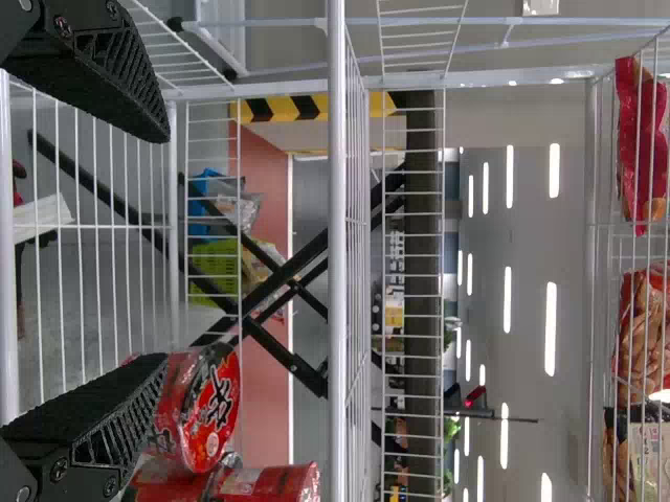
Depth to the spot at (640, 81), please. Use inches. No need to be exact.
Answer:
15 inches
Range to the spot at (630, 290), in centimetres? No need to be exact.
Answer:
40 centimetres
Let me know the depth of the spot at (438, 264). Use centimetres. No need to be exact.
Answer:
51 centimetres
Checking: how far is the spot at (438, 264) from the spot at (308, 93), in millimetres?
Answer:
275 millimetres
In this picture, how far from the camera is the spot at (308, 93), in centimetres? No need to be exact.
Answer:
53 centimetres
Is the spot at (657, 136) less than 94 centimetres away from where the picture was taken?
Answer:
yes
